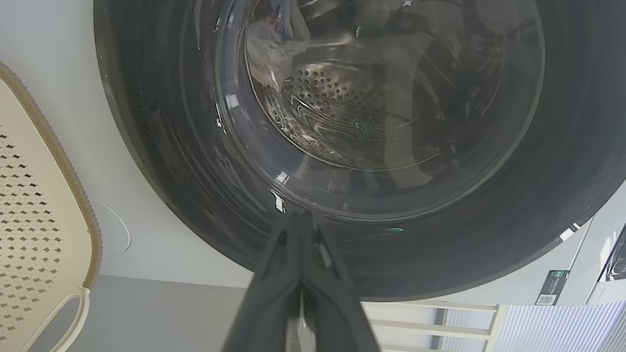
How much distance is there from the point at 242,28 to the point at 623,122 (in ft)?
1.026

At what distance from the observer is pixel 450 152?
36.0 centimetres

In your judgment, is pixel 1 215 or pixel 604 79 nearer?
pixel 604 79

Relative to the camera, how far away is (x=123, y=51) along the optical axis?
29.9cm

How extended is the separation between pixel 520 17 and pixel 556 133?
0.328 feet

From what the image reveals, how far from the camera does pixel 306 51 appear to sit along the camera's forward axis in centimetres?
34.2

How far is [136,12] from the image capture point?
0.925 feet

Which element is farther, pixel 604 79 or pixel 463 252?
pixel 463 252

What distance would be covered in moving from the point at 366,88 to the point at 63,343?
395 mm

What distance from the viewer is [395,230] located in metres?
0.391

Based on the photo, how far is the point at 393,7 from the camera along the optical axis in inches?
12.22

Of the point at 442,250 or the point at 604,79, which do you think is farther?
the point at 442,250

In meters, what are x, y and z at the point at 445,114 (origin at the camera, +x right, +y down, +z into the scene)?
(0.124, -0.057, 0.348)

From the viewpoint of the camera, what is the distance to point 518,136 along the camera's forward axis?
324mm

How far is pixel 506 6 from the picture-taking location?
0.284 m

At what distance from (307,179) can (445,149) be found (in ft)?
0.480

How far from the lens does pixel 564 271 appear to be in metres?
0.426

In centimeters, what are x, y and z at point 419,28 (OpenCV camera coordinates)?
(9.3, -12.8, 31.7)

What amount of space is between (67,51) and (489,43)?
391 mm

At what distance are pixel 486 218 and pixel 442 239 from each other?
47 mm

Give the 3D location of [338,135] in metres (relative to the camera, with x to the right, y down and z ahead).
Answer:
(0.026, -0.042, 0.389)
